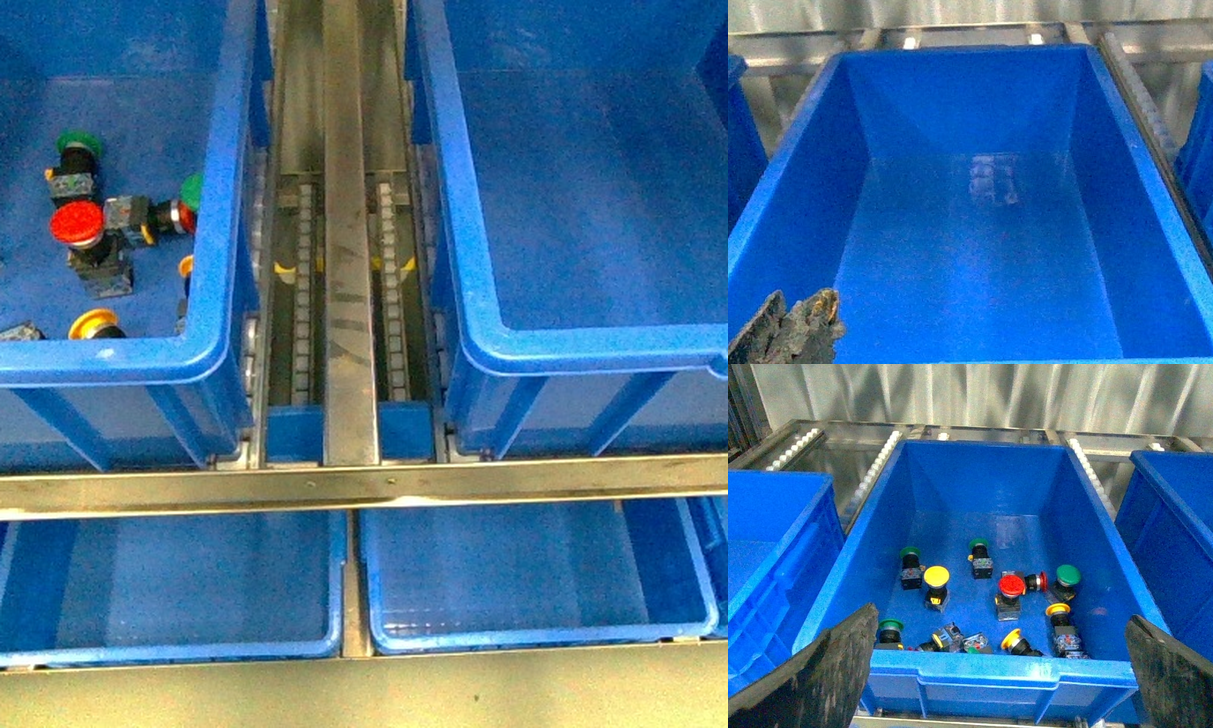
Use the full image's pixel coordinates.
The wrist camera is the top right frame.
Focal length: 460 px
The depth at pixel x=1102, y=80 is 587 millimetres.
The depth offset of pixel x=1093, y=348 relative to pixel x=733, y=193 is -136 millimetres.
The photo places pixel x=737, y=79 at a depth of 617 millimetres.
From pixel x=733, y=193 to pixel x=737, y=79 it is 151 millimetres.
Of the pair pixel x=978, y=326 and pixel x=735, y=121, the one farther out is pixel x=735, y=121.
